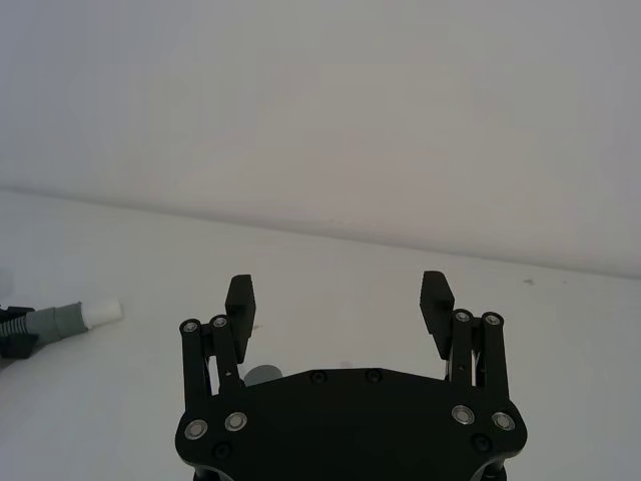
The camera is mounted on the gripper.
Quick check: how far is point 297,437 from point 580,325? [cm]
32.6 centimeters.
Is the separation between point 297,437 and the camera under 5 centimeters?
No.
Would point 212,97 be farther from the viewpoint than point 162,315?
Yes.
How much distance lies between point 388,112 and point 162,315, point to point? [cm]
28.4 centimeters.
